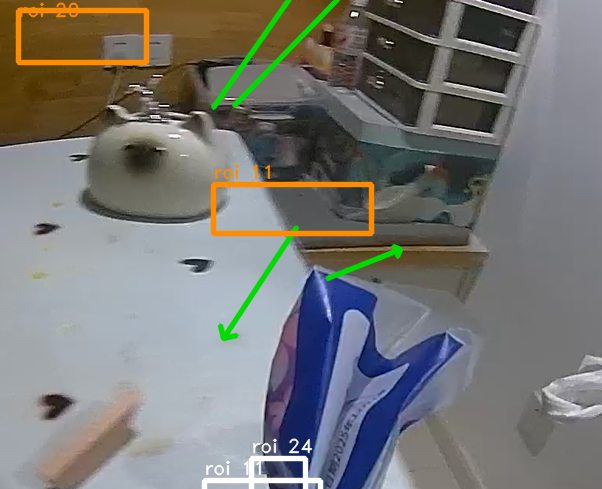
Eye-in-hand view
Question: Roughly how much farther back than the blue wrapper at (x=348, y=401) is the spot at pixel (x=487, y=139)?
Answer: 103 cm

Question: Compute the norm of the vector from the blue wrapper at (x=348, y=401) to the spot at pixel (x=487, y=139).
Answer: 112 cm

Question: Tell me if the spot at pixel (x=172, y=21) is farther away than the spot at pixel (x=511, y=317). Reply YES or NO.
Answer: YES

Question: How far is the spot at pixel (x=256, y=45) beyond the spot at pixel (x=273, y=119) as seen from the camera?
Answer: 27 cm

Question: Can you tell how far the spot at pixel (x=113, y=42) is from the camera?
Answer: 137 cm

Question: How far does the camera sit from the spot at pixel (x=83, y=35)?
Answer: 134 cm

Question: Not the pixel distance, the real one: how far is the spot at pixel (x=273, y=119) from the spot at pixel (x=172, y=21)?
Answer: 45 cm

